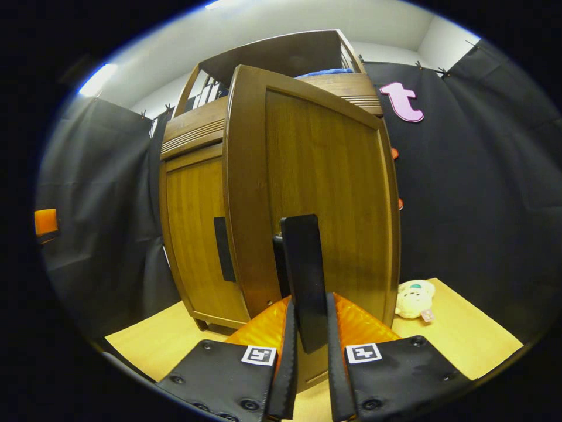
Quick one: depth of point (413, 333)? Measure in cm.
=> I'd say 32.6 centimetres.
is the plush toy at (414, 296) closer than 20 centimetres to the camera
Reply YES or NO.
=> NO
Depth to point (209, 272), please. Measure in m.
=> 0.423 metres from the camera.
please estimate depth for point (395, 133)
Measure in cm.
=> 69.3 centimetres or so.
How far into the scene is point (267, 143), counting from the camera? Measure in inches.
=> I'd say 6.4 inches.
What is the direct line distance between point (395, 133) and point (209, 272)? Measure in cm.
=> Roughly 95.8 centimetres.
